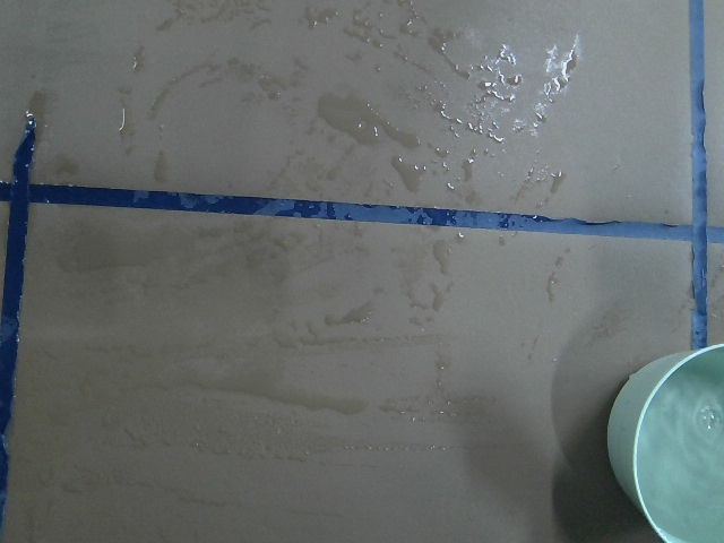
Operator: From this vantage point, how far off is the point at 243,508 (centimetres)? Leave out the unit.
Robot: 28.8
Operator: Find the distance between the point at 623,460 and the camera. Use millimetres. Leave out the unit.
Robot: 283
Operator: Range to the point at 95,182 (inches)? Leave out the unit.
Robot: 11.3
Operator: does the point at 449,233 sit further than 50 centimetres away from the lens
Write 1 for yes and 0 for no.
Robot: 0
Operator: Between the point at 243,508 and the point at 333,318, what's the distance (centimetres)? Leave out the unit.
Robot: 11.4
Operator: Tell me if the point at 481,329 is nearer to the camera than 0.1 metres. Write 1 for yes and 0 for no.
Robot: 0
